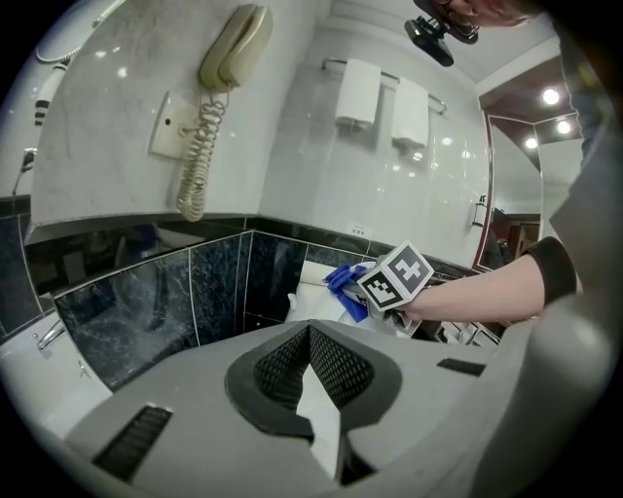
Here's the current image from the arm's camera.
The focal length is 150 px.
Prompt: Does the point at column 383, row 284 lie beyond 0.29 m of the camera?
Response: No.

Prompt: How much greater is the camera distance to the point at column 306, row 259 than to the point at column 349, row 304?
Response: The point at column 306, row 259 is 0.258 m farther back.

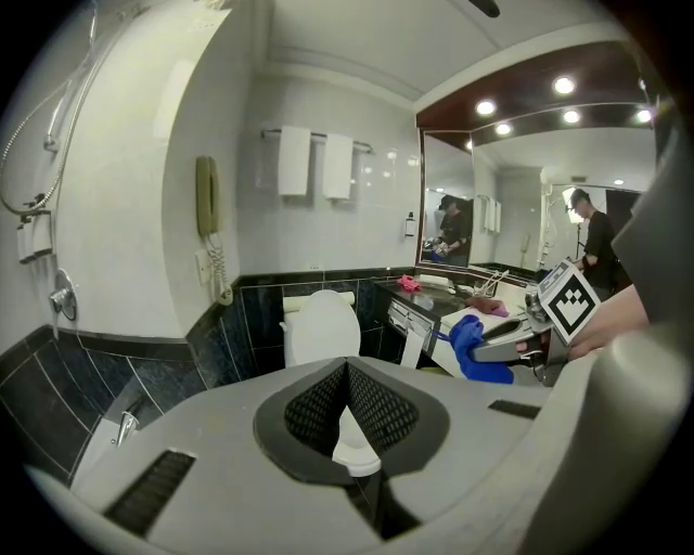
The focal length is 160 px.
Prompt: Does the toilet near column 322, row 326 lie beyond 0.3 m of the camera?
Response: Yes.

